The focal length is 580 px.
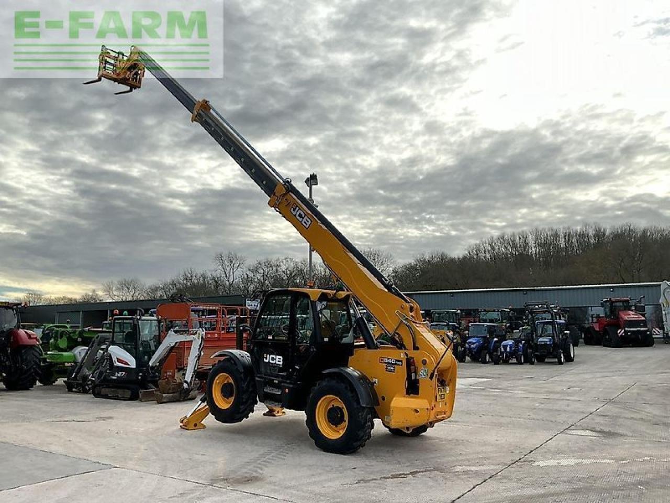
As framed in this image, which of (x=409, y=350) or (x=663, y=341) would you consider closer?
(x=409, y=350)

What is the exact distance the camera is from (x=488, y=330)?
27.5 meters

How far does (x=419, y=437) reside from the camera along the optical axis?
9.09 meters

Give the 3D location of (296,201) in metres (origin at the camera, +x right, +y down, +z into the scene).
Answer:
(-0.67, -0.85, 9.92)

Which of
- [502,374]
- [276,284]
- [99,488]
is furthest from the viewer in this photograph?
[276,284]

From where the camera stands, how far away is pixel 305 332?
8.69m

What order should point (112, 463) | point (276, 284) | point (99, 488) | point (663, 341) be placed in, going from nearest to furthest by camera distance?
point (99, 488) < point (112, 463) < point (663, 341) < point (276, 284)

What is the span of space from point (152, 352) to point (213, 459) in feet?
25.4

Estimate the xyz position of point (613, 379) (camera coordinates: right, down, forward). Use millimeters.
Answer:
(8367, 3826, 17422)

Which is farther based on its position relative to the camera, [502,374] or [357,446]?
[502,374]

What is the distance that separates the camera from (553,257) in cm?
7338

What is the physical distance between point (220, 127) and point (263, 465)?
6.44m

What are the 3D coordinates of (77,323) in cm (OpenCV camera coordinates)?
(-2870, 803, 6475)

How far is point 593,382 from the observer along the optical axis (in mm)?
16656

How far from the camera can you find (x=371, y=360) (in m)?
8.29

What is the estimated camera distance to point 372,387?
8.13m

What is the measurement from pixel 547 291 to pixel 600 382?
28.1 metres

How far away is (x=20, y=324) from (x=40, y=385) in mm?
2376

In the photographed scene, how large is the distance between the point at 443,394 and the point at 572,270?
62911 millimetres

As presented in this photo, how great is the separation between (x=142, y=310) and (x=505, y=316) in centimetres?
2544

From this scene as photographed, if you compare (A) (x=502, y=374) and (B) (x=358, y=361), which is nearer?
(B) (x=358, y=361)

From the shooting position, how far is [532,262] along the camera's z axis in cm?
7369

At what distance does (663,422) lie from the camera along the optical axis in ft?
34.3
